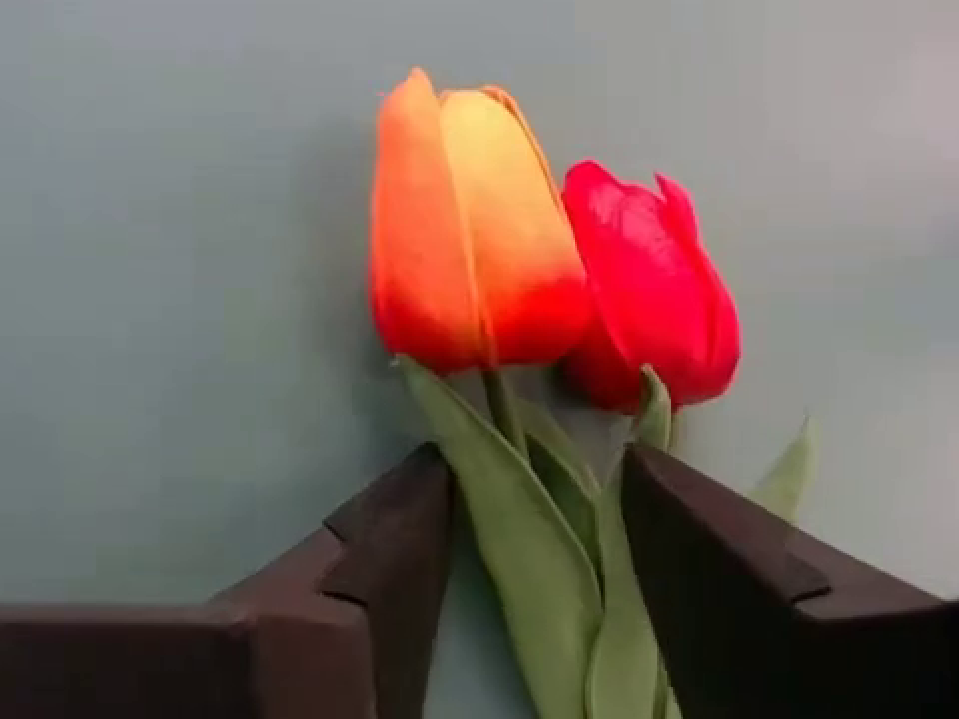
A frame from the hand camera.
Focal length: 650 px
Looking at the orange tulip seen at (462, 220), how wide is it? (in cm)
Just about 2.7 centimetres.
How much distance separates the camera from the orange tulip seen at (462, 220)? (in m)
Somewhere near 0.086 metres.
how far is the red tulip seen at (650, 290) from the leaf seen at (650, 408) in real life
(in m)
Somewhere around 0.018 metres.
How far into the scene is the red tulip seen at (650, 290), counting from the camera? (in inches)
The depth is 3.9 inches.
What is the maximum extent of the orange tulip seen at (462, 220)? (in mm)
40 millimetres or so.
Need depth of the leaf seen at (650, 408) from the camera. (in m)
0.102 metres from the camera.
